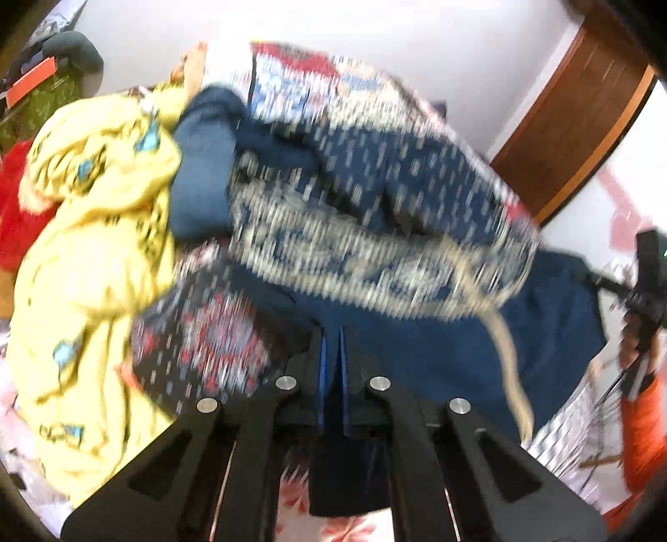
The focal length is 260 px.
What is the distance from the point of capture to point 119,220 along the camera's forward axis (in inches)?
7.88

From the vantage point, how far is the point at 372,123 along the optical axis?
0.42 m

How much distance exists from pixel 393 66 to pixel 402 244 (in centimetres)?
146.4

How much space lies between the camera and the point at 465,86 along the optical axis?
1.27m

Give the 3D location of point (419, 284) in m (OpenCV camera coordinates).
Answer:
(0.080, 0.015, 0.231)

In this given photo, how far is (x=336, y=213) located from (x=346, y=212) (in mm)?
11

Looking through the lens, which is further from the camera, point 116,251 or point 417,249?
point 417,249

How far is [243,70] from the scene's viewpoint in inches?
14.49

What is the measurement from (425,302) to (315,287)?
0.10 m

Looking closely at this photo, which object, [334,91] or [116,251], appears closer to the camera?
[116,251]

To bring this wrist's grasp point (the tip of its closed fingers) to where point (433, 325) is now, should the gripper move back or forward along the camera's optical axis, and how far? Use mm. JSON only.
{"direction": "forward", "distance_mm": 67}

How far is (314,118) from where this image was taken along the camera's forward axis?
447 mm

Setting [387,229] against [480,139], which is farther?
[480,139]

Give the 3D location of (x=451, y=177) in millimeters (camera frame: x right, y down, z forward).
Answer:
(165, -129, 314)

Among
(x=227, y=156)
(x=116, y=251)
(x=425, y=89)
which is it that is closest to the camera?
(x=116, y=251)

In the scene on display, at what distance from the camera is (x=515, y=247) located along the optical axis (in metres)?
0.32

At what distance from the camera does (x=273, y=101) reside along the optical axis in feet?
1.36

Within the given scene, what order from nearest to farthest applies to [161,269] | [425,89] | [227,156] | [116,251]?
1. [116,251]
2. [161,269]
3. [227,156]
4. [425,89]

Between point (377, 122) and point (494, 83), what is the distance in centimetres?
176.7

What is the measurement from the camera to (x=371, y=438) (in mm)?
64

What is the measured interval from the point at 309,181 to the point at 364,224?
3.57 inches

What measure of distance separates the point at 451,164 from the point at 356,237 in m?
0.20

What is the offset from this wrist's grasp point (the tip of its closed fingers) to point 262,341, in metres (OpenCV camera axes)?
(-0.062, 0.027, 0.076)

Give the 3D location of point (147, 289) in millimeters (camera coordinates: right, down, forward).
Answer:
(-181, 20, 198)

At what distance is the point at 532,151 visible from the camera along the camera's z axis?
1487mm

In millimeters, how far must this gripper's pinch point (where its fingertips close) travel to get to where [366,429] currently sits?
69

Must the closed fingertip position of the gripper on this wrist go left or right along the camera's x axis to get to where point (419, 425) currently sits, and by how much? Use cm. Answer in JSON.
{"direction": "right", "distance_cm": 2.3}
